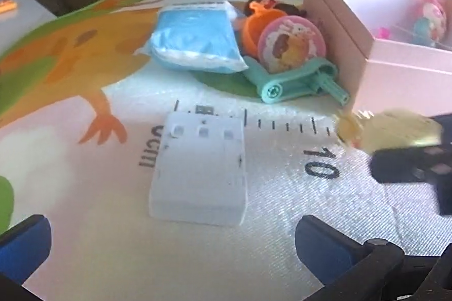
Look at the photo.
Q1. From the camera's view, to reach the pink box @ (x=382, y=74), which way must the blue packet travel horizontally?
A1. right

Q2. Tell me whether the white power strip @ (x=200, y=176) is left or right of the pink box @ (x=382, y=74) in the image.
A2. left

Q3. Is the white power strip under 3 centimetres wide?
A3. no

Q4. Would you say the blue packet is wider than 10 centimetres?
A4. no

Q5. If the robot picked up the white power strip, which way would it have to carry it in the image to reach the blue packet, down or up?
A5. up

